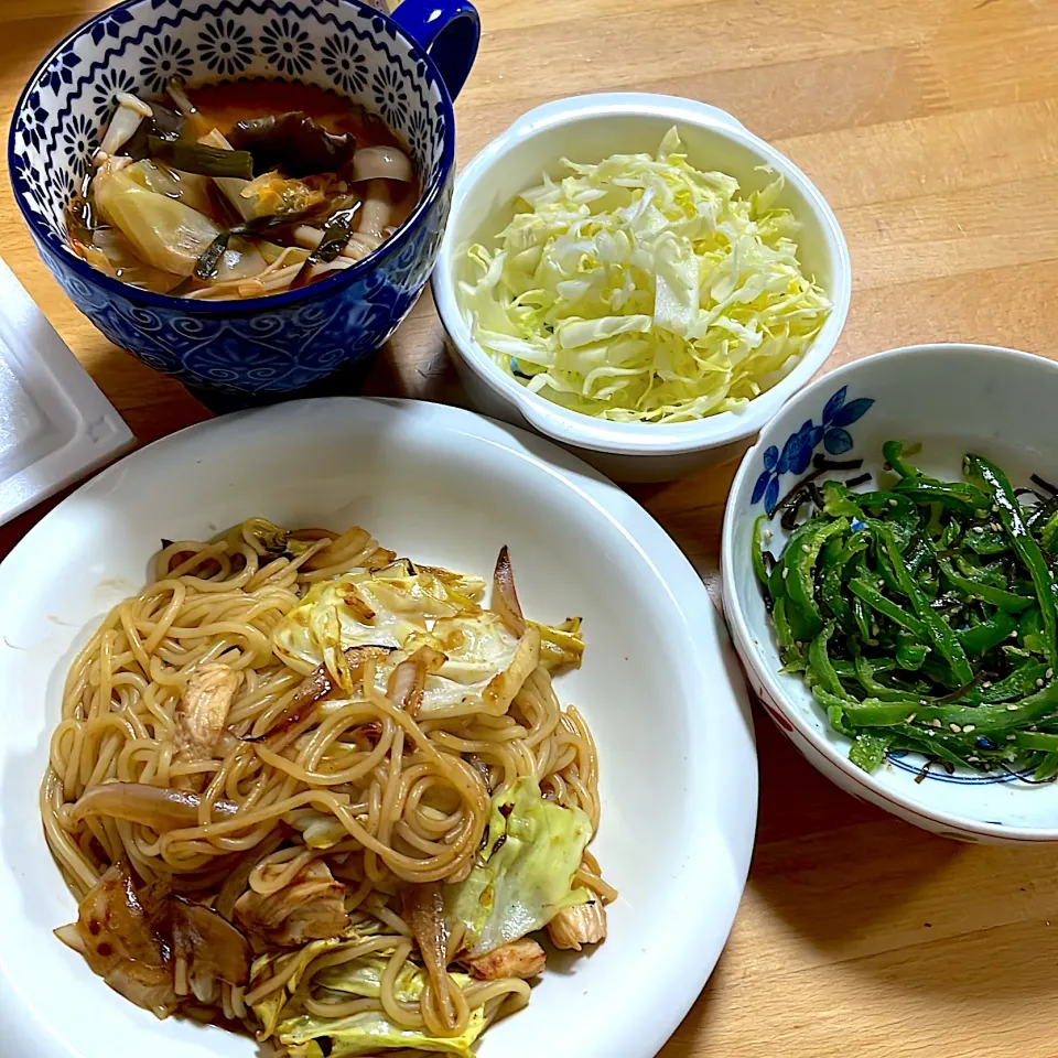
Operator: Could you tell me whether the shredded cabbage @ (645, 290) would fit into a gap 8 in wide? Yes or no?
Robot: Yes.
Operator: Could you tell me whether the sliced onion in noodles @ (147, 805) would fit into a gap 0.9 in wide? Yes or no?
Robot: Yes.
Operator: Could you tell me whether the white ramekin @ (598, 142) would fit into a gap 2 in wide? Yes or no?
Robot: No.
